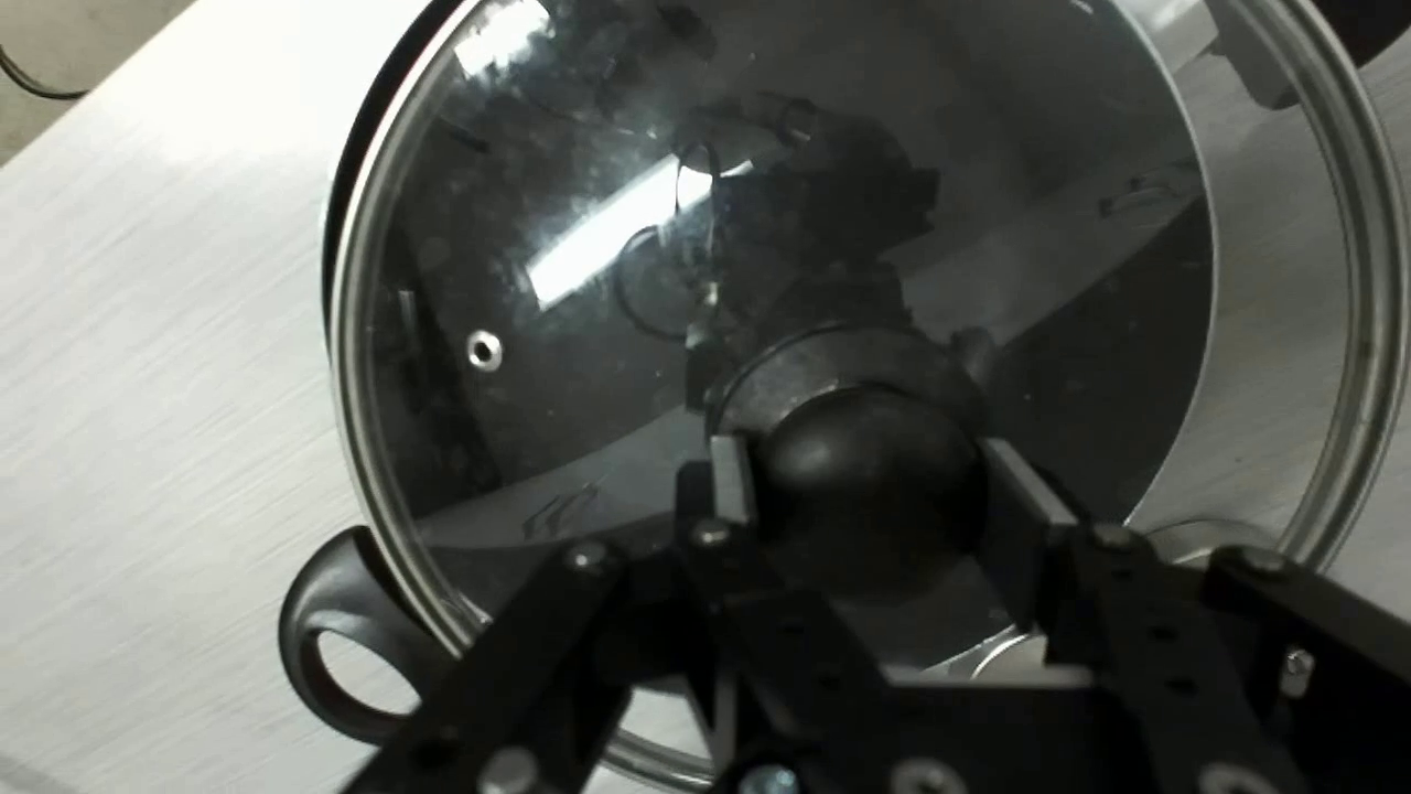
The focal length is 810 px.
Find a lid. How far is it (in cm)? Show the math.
Location: (718, 211)
Opposite edges: (331, 324), (1210, 324)
Span in the image = 1210 − 331 = 879 px
True span ≈ 22.6 cm
Depth = focal length × true span ÷ span in the image = 810 × 22.6 ÷ 879 = 20.8 cm
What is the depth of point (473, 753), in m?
0.083
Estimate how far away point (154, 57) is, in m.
0.300
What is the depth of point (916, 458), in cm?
15.7
